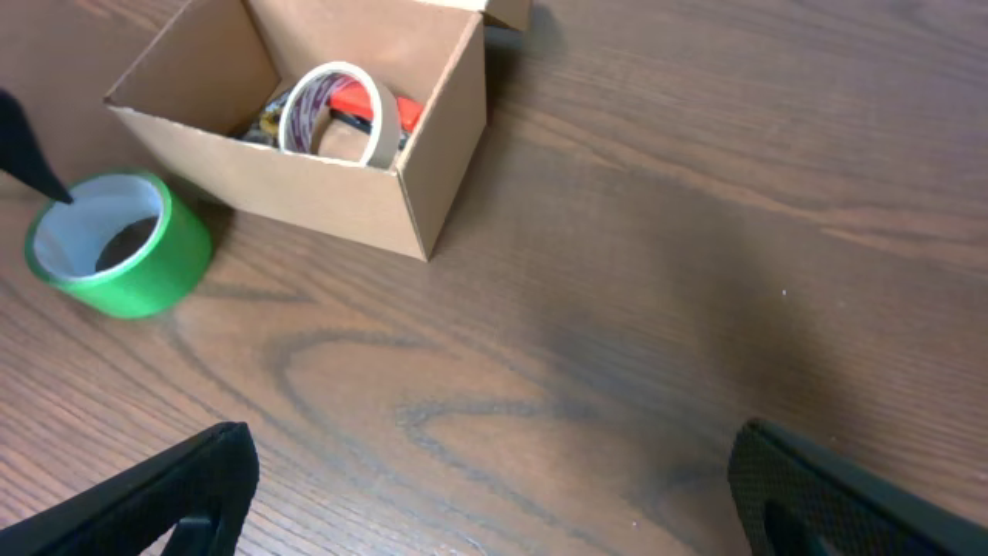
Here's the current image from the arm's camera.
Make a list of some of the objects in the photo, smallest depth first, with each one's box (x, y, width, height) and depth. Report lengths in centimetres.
- green tape roll: [25, 173, 186, 145]; 33.2 cm
- cardboard box: [105, 0, 426, 259]; 34.8 cm
- white tape roll: [278, 62, 123, 108]; 35.6 cm
- red plastic object: [329, 82, 94, 51]; 36.7 cm

